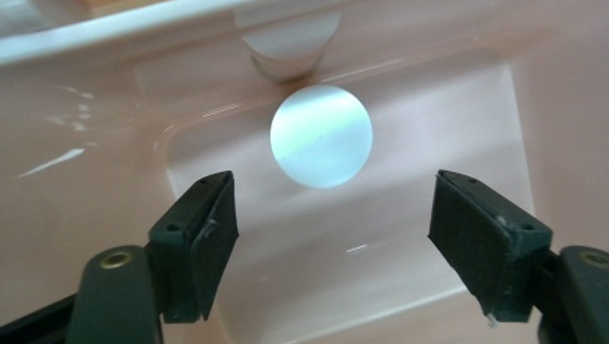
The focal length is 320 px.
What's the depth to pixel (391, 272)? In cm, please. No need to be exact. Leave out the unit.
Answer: 19
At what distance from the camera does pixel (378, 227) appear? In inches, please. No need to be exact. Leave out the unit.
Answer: 7
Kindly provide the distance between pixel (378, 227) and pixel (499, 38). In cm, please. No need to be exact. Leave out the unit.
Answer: 13
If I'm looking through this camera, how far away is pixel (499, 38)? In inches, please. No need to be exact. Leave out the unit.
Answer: 7
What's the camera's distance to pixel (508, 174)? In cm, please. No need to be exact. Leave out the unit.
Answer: 19
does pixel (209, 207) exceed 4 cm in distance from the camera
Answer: Yes.
